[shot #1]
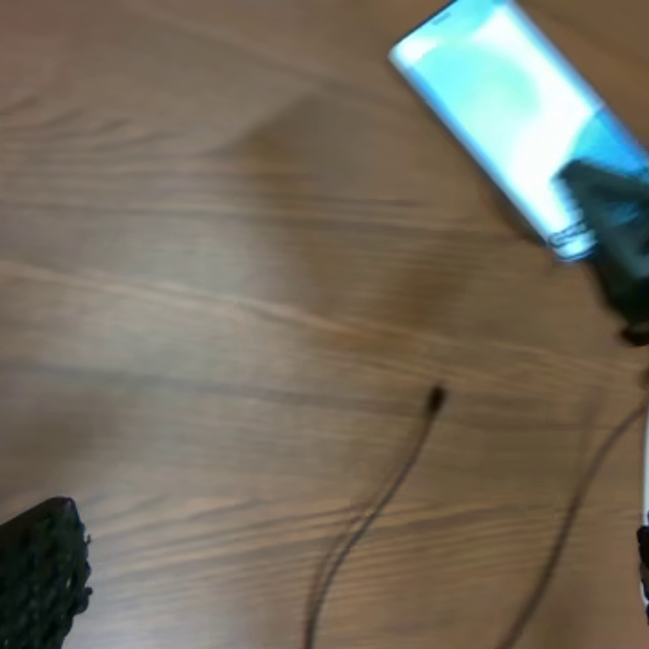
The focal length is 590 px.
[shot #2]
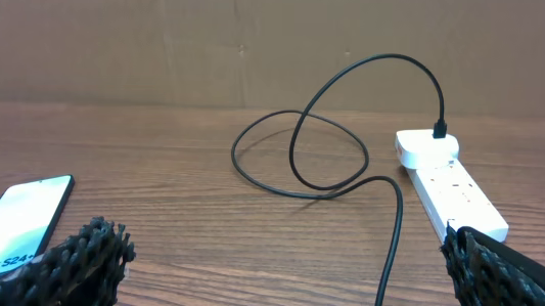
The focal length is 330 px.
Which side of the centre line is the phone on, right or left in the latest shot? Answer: left
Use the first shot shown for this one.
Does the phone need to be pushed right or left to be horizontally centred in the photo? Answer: left
